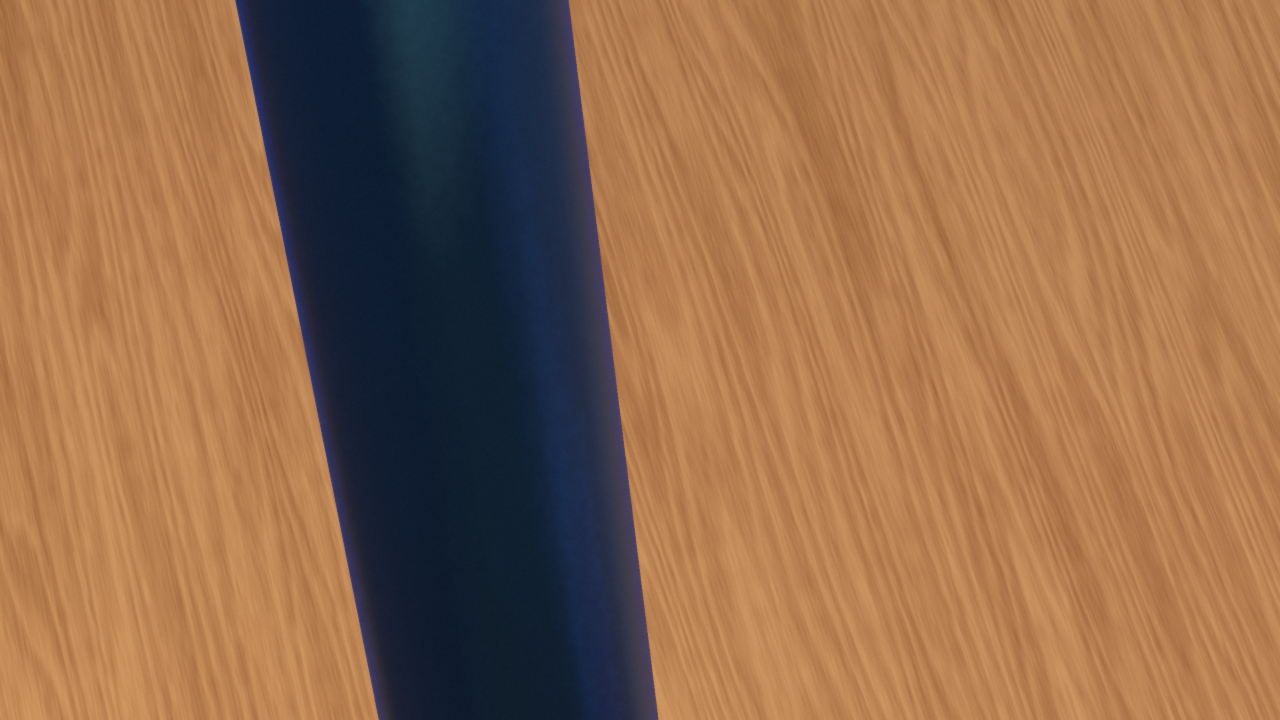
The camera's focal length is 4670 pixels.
depth to the surface at (625, 386)	1.27 meters
viewer distance to the surface at (303, 47)	0.66 meters
shallower of the surface at (713, 95) and the surface at (530, 320)	the surface at (530, 320)
the surface at (361, 678) to the surface at (621, 60) straight line	0.21 meters
the surface at (621, 60) depth beyond the surface at (384, 15)	0.69 meters
camera-to-surface at (361, 678) distance	1.23 meters
the surface at (625, 386) distance from the surface at (384, 15)	0.62 meters
